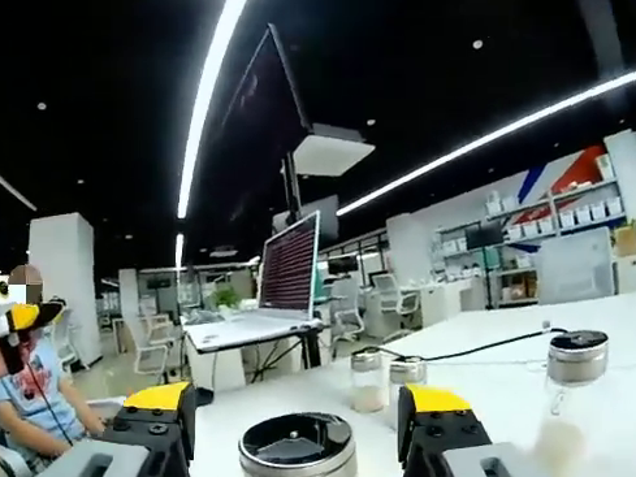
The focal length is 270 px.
Judging by depth only, is the spot at pixel (321, 389) nearer to the viewer than the spot at pixel (271, 146)?
Yep
Checking: how far is the spot at pixel (68, 232) from my camera right now in mm? Roughly is fine.
Maybe 2912 millimetres.
hey which is further back, the spot at pixel (467, 377) or the spot at pixel (185, 207)
The spot at pixel (185, 207).
